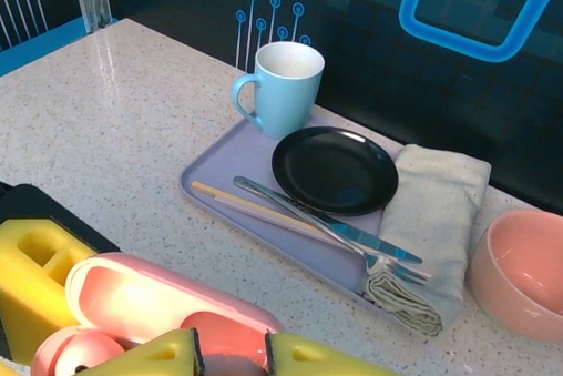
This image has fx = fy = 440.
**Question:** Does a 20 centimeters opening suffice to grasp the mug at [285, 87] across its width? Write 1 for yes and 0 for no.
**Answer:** 1

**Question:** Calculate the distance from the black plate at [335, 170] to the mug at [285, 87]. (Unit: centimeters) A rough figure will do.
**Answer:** I'd say 12 centimeters.

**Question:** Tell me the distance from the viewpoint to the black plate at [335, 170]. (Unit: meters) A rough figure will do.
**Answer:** Somewhere near 0.53 meters.

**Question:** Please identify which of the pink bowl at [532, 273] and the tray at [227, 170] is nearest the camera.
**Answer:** Pretty sure it's the pink bowl.

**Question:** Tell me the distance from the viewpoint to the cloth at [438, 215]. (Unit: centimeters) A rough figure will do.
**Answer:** Around 47 centimeters.

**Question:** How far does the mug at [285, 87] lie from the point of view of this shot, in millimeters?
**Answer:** 501 millimeters, roughly.

